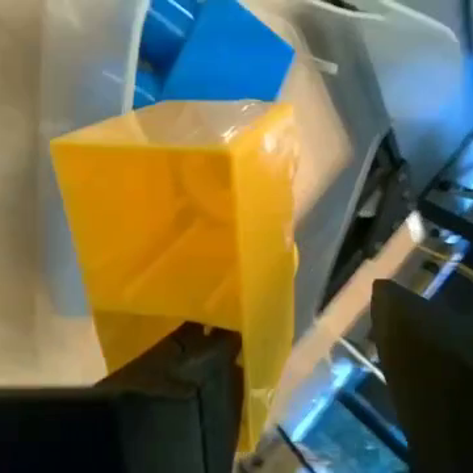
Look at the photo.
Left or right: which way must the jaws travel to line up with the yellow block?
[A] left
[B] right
A
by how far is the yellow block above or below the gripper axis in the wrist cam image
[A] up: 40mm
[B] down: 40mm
A
